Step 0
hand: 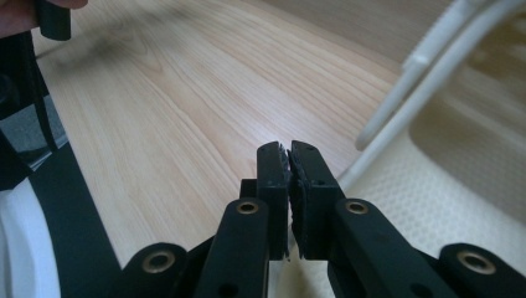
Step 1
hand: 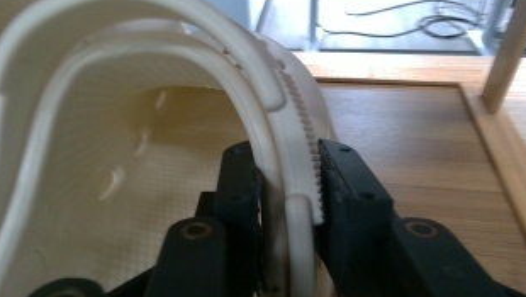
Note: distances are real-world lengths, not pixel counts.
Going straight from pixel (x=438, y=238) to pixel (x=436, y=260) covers 0.7 centimeters.
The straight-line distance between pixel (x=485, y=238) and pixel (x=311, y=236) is 12.7 centimeters.
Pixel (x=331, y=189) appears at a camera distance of 8.4 centimeters.
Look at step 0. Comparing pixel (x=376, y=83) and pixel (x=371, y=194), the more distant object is pixel (x=376, y=83).
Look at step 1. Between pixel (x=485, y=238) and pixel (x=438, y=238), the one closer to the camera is pixel (x=438, y=238).
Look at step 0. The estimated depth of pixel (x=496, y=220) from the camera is 13.3 centimeters.
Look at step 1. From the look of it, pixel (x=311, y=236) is 8.3 centimeters from the camera.
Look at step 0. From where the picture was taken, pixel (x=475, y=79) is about 17.7 centimeters away.
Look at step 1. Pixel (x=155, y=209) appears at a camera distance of 17.4 centimeters.
